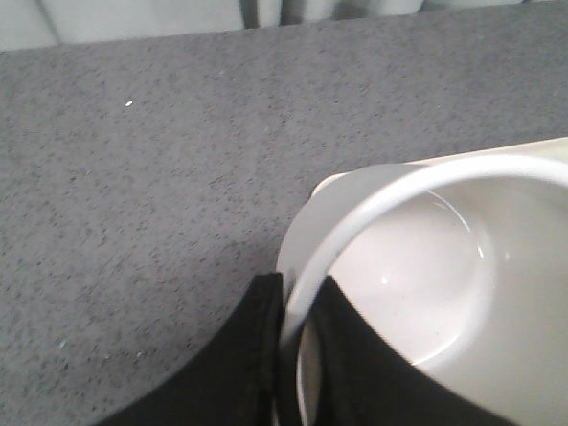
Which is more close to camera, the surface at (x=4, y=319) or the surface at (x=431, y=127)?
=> surface at (x=4, y=319)
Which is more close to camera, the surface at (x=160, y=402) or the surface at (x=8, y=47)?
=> surface at (x=160, y=402)
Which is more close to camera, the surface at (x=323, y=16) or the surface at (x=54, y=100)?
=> surface at (x=54, y=100)
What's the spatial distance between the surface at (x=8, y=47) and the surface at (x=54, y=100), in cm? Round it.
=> 8
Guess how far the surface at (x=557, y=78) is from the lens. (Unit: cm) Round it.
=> 52
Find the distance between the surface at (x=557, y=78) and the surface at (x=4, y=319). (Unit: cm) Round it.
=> 59
